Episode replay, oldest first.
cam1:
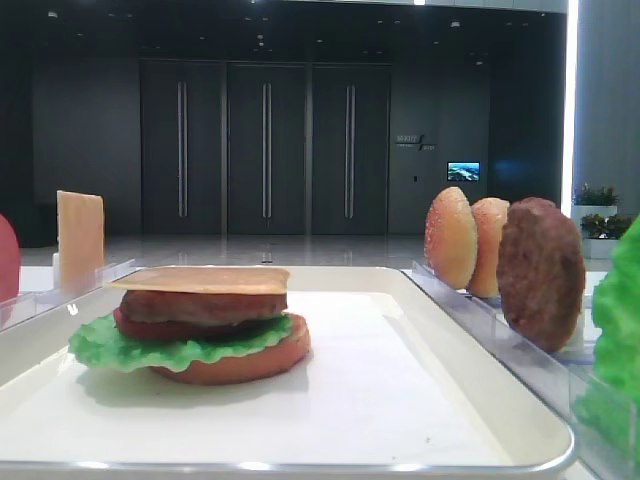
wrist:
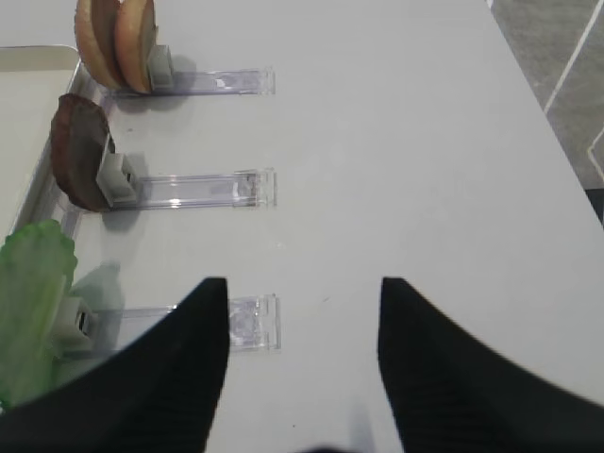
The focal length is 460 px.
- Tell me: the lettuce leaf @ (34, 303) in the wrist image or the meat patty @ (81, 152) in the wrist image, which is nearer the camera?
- The lettuce leaf
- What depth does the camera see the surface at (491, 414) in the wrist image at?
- 6.1 centimeters
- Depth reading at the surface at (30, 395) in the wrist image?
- 27.4 centimeters
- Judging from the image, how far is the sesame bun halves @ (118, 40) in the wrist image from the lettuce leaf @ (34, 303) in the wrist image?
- 25.1 centimeters
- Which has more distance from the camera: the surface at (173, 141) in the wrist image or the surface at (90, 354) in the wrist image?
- The surface at (173, 141) in the wrist image
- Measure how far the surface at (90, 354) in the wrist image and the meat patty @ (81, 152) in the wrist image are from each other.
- 14.6 centimeters
